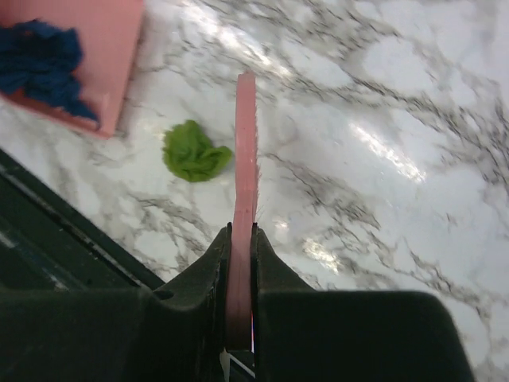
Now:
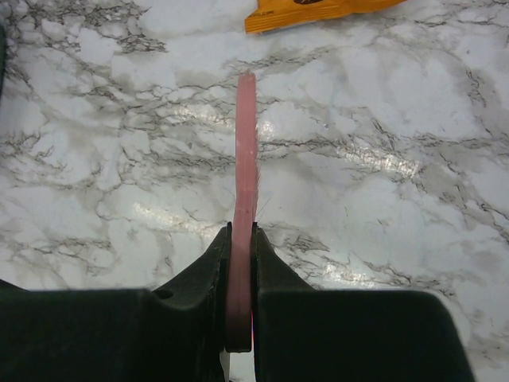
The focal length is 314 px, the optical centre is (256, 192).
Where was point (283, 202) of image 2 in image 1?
[351, 158]
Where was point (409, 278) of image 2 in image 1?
[450, 285]
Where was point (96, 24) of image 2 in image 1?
out of view
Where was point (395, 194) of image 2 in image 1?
[480, 194]
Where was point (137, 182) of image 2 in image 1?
[185, 73]
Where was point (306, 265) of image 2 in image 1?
[347, 235]
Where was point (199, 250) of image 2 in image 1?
[232, 178]
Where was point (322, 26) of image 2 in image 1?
out of view
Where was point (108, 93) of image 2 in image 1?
out of view
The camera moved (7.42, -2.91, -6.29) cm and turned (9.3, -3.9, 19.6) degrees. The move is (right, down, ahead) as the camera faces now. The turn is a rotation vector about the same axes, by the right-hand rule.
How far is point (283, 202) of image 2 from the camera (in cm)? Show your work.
Match in image 1: (351, 158)
Lens distortion: small
Without the rotation = (351, 158) rotated by (-9.3, 3.9, -19.6) degrees = (365, 174)
Parallax in x = 365 - 283 = 82 px
Pixels from centre = 365 - 256 = 109 px
Depth = (focal length × move right - pixels from centre × move ahead) / parallax = (314 × 7.42 - 109 × (-6.29)) / 82 = (2329.88 - (-685.61)) / 82 = 3015.49 / 82 = 36.8 cm
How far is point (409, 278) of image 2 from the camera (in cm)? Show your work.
Match in image 1: (450, 285)
Lens distortion: small
Without the rotation = (450, 285) rotated by (-9.3, 3.9, -19.6) degrees = (522, 265)
Parallax in x = 522 - 409 = 113 px
Pixels from centre = 522 - 256 = 266 px
Depth = (focal length × move right - pixels from centre × move ahead) / parallax = (314 × 7.42 - 266 × (-6.29)) / 113 = (2329.88 - (-1673.14)) / 113 = 4003.02 / 113 = 35.4 cm
